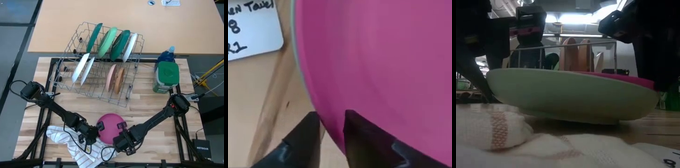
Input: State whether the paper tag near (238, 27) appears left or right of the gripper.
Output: Left
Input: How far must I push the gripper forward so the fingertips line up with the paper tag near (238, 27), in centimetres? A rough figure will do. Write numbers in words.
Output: Five centimetres
